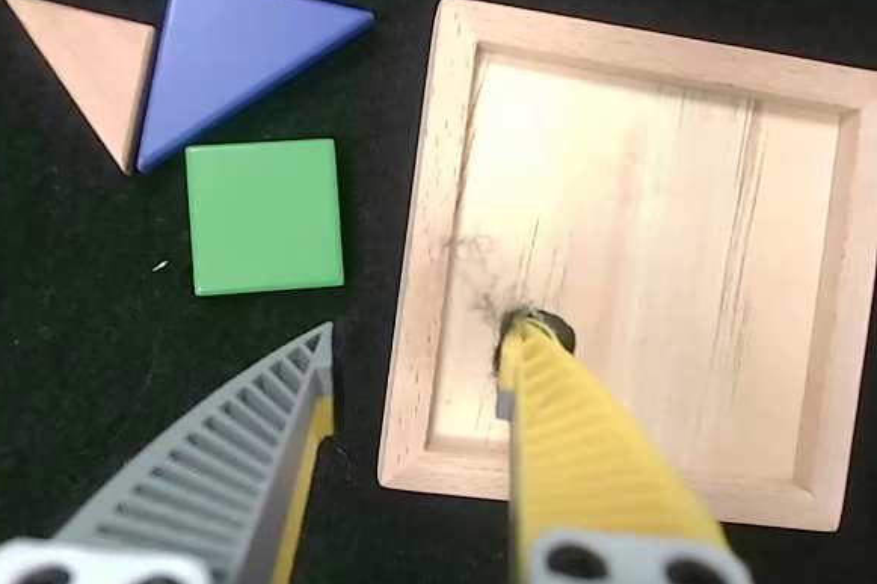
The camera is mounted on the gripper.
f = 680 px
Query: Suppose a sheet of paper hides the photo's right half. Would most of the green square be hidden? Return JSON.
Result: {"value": "no"}
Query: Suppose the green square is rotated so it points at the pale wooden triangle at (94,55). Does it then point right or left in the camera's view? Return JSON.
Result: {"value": "left"}
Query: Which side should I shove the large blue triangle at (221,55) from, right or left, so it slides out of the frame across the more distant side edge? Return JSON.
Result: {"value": "left"}
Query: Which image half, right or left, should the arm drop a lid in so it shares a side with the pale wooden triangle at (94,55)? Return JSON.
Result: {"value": "left"}
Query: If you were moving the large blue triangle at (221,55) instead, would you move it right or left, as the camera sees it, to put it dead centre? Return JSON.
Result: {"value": "right"}
